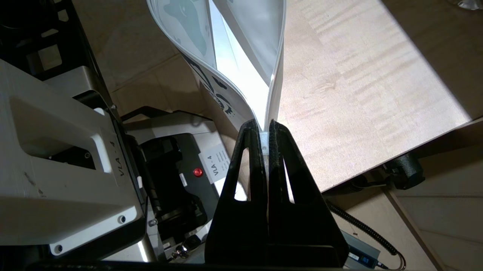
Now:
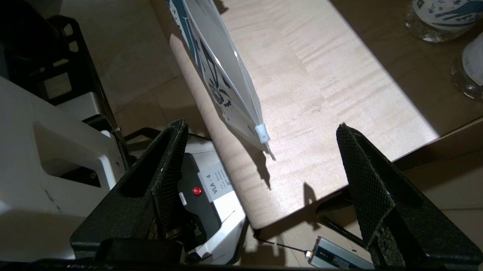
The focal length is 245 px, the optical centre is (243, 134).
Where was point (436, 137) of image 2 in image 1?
[467, 120]
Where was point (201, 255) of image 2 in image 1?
[201, 238]
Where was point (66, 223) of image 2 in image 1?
[53, 208]
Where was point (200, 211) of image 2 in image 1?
[200, 192]
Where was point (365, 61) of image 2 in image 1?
[389, 32]
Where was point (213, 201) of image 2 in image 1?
[214, 182]
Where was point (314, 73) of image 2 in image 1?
[329, 45]
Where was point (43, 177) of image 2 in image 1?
[22, 158]
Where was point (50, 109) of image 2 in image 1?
[32, 82]
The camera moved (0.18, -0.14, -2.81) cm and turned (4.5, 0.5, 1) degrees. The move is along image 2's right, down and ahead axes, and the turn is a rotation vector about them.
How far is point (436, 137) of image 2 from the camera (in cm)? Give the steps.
Match in image 1: (467, 120)
Lens distortion: small
With the camera's turn undone = (467, 120) rotated by (-4.5, -0.5, -1) degrees = (463, 135)
Disparity in x = 463 - 436 = 27 px
Pixels from centre = 463 - 243 = 220 px
Depth = (focal length × move right - pixels from centre × move ahead) / disparity = (245 × 0.18 - 220 × (-2.81)) / 27 = (44.1 - (-618.2)) / 27 = 662.3 / 27 = 24.5 cm
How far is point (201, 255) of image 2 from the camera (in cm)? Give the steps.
Match in image 1: (201, 238)
Lens distortion: small
With the camera's turn undone = (201, 238) rotated by (-4.5, -0.5, -1) degrees = (199, 263)
Disparity in y = 263 - 255 = 8 px, too small to triangulate
Depth ≈ 71.4 cm
